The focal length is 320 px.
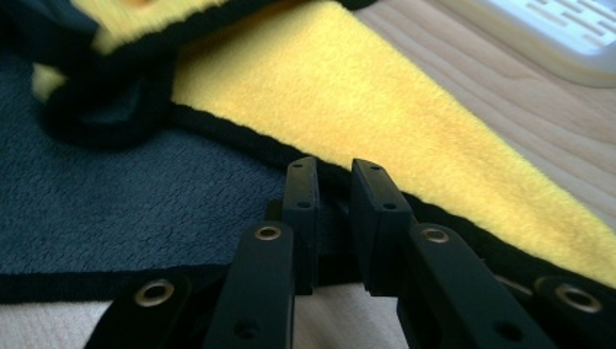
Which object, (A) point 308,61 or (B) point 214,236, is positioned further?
(A) point 308,61

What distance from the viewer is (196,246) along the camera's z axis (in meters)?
0.092

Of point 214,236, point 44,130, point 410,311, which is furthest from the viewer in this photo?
point 44,130

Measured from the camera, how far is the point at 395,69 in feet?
0.466

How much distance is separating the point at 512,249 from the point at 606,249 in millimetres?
28

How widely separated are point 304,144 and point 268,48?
0.061 m

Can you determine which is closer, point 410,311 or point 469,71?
point 410,311

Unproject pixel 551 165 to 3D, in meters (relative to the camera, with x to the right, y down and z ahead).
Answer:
(0.104, -0.004, 0.133)

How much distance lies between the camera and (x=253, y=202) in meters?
0.100

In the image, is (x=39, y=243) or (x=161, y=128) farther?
(x=161, y=128)

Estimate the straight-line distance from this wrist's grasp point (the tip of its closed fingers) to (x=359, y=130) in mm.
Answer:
26

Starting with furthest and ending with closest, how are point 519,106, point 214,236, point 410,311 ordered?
point 519,106
point 214,236
point 410,311

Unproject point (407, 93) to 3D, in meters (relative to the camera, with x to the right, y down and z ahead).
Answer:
(0.042, -0.033, 0.131)

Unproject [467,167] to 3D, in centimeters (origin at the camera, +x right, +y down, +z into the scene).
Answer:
(5.3, -0.2, 10.4)

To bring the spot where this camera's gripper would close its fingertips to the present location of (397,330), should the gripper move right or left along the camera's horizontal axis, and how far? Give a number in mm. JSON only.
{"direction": "right", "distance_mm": 20}

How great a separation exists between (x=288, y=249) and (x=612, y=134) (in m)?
0.167

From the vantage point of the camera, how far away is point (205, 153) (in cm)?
12.0

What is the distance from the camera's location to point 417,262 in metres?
0.062

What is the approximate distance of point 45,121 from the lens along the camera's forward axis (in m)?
0.117

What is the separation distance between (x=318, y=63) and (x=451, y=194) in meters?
0.083

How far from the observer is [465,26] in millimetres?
174

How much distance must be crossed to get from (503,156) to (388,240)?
6.1 cm

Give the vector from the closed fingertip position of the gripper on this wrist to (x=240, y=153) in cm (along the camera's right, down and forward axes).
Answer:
(-3.2, -1.4, -0.2)

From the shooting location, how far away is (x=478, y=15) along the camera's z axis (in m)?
0.171

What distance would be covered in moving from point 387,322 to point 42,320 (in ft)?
0.344

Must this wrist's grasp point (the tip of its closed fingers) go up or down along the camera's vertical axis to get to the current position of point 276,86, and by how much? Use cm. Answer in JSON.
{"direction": "up", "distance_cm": 4.5}

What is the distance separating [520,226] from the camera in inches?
3.75
